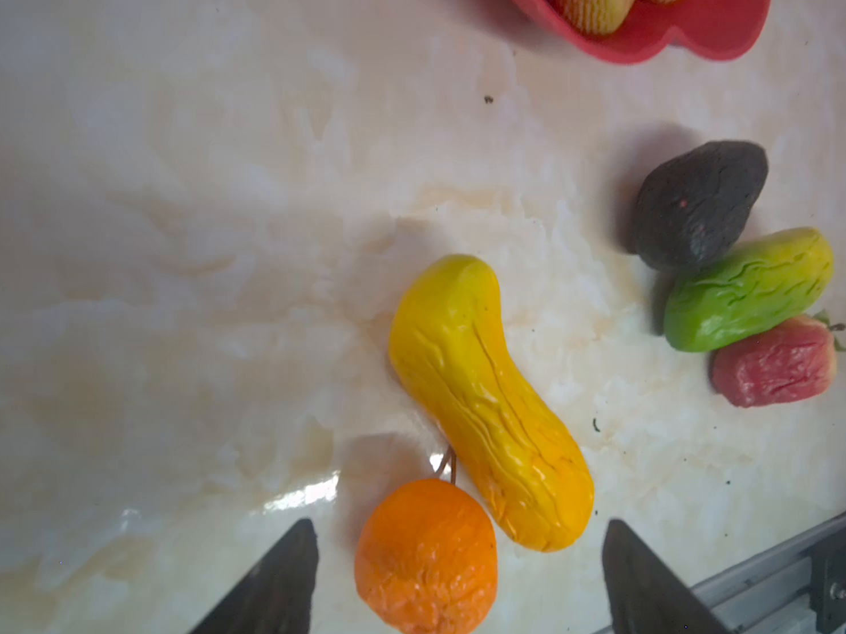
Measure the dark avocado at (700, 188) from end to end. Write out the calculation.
Actual span ≈ 6.9 cm
Edges: (663, 269), (723, 141)
Apparent span = √((723 - 663)² + (269 - 141)²) = 141 px
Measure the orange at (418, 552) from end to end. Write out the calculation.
Actual span ≈ 4.9 cm
Edges: (368, 519), (493, 602)
Apparent span = √((493 - 368)² + (602 - 519)²) = 150 px
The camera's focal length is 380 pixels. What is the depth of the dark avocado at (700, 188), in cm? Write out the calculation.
Depth = focal length · actual span / apparent span = 380 · 6.9 / 141 = 18.6 cm
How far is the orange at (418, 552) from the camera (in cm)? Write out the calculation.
Depth = focal length · actual span / apparent span = 380 · 4.9 / 150 = 12.4 cm
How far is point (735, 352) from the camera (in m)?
0.239
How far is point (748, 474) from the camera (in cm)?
28.0
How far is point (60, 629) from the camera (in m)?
0.114
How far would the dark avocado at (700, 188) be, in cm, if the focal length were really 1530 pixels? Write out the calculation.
Depth = focal length · actual span / apparent span = 1530 · 6.9 / 141 = 74.9 cm
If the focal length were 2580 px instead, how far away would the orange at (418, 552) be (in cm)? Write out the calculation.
Depth = focal length · actual span / apparent span = 2580 · 4.9 / 150 = 84.3 cm
